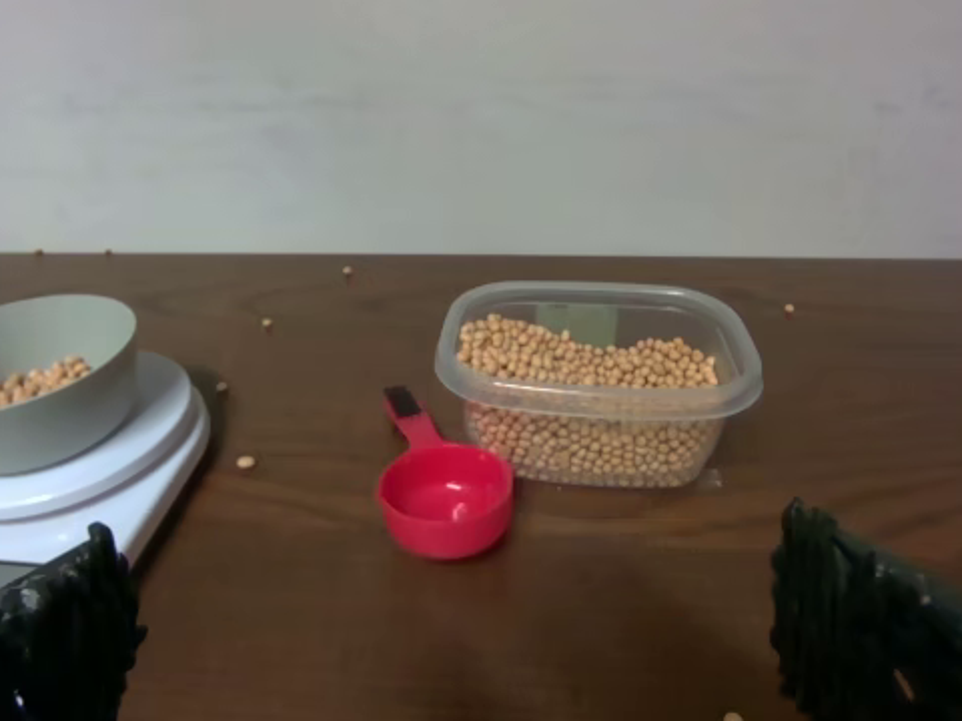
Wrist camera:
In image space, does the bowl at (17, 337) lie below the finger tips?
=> No.
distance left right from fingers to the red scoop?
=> From here, 3 mm to the right.
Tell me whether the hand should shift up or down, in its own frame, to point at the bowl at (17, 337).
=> Shift down.
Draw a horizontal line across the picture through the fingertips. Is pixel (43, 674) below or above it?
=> In the picture, pixel (43, 674) is below the fingertips.
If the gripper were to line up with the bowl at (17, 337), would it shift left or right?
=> left
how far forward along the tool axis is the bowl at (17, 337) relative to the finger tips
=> 271 mm from the fingertips.
